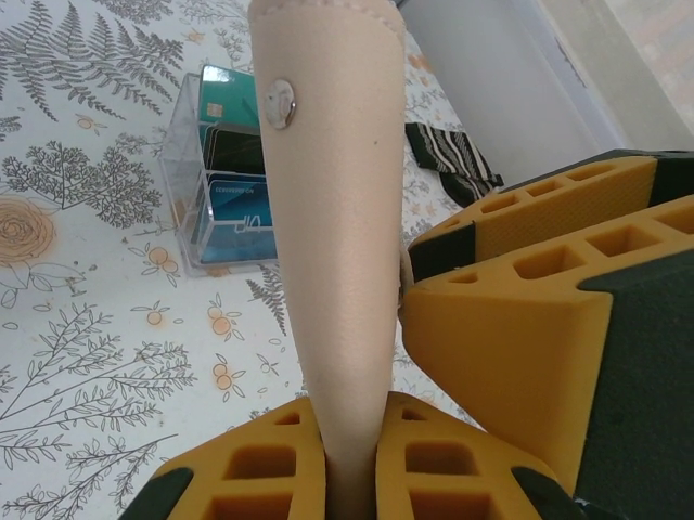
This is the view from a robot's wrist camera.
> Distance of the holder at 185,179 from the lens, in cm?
28.0 centimetres
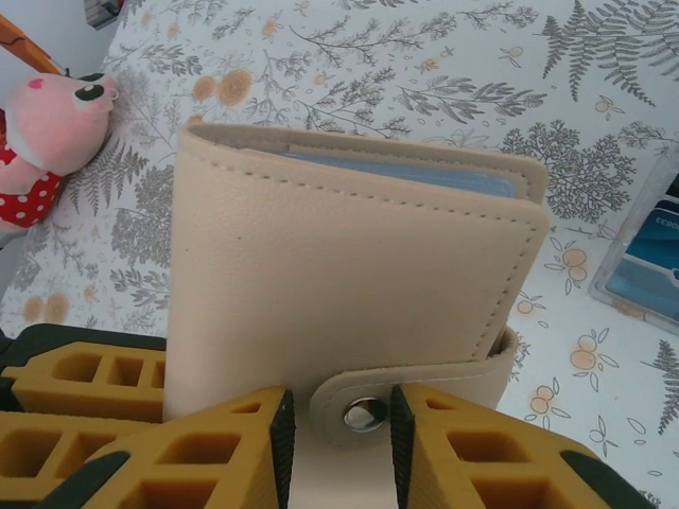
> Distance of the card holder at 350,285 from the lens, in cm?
8.0 centimetres
